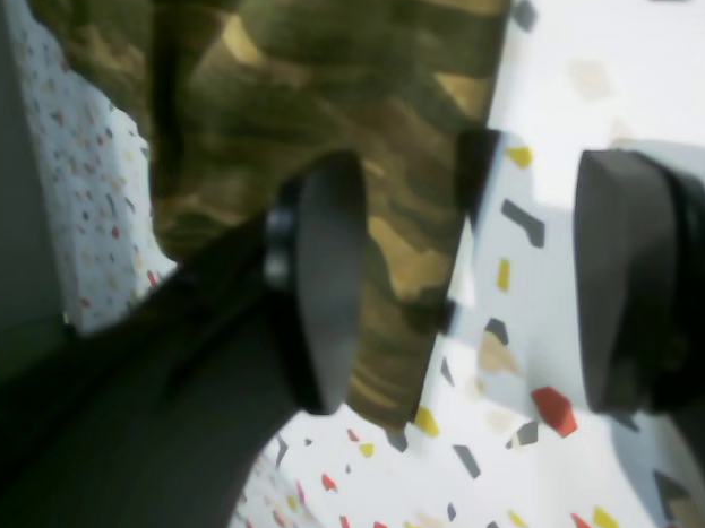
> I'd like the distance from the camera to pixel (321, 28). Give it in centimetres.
It's 16.5 centimetres away.
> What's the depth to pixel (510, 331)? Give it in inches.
Depth: 6.3 inches.
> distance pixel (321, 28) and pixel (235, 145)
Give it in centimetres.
Around 7.2 centimetres, point to point.
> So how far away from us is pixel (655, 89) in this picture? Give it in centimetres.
That's 10.4 centimetres.
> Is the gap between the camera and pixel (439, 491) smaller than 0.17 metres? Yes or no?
no
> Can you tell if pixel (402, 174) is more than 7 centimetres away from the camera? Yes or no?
yes
